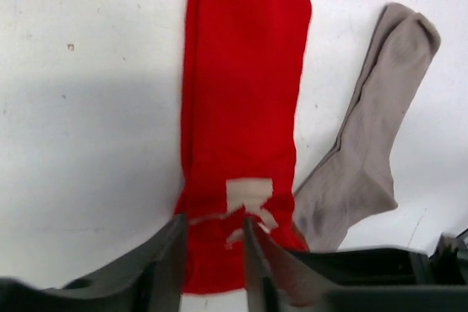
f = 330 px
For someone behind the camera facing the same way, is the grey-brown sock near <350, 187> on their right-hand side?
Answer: Yes
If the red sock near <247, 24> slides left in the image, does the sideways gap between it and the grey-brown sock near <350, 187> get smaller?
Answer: No
